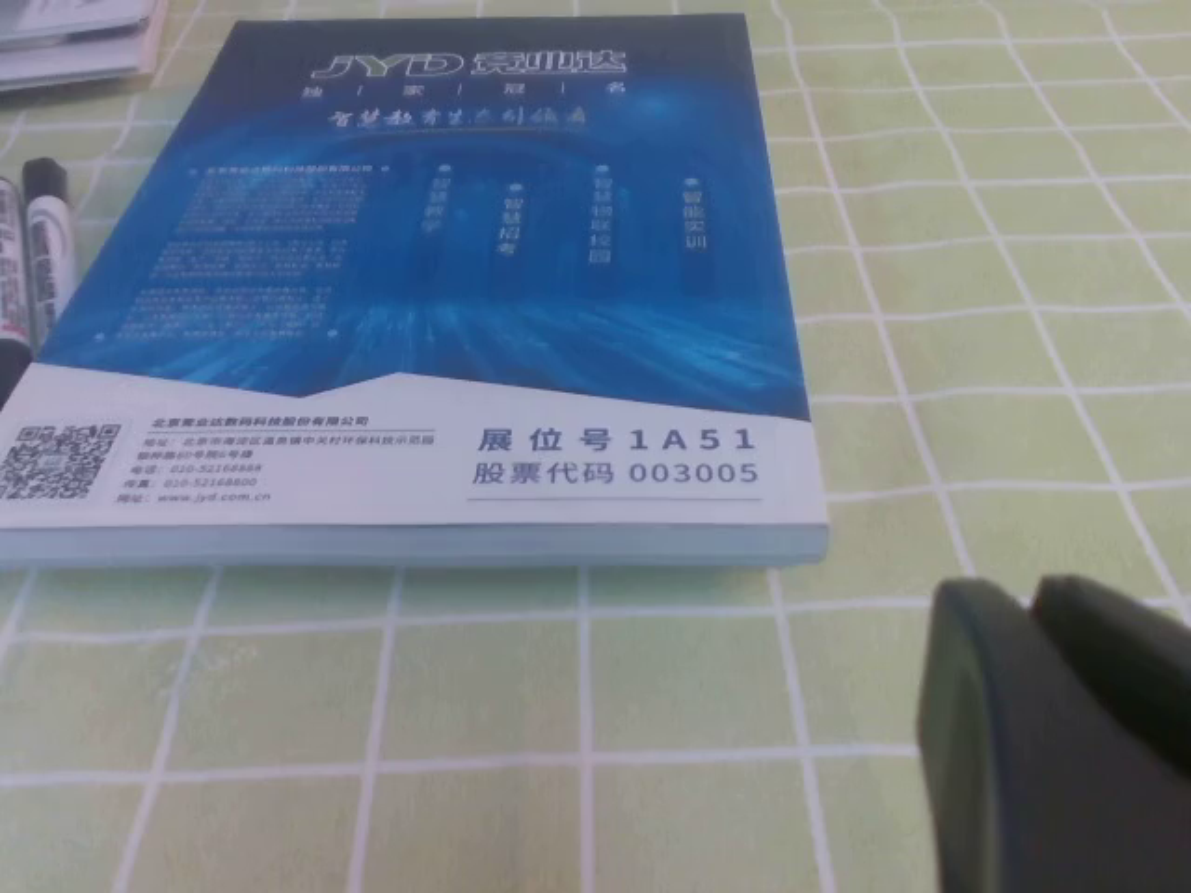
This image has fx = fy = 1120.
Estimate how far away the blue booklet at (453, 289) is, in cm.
32.4
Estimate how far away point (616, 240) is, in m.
0.337
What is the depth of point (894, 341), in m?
0.344
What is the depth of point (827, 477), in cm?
30.3
